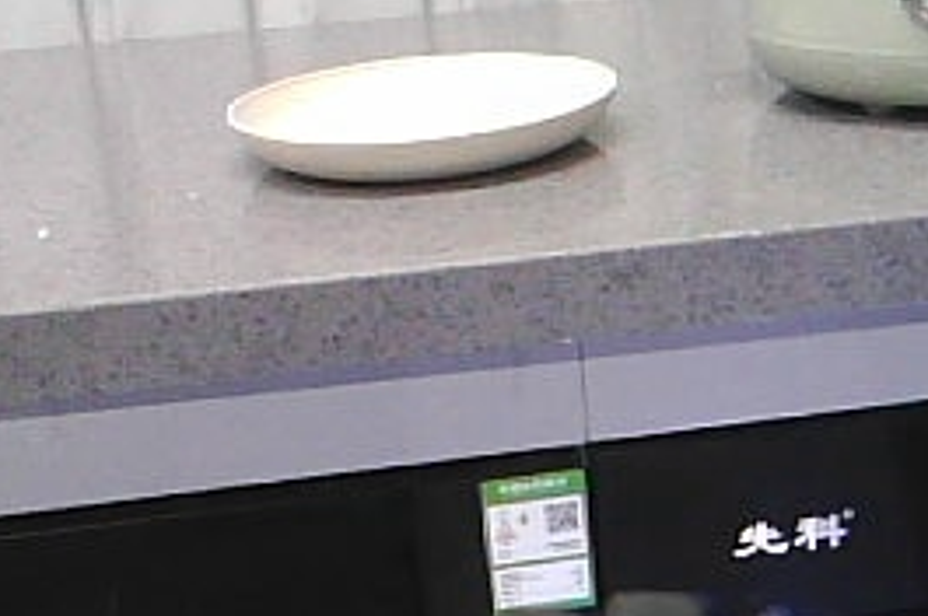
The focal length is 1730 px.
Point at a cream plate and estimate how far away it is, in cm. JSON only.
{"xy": [313, 110], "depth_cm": 90.5}
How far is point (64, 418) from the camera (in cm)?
68.7
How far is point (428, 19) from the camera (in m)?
1.256
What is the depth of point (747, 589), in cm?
75.6
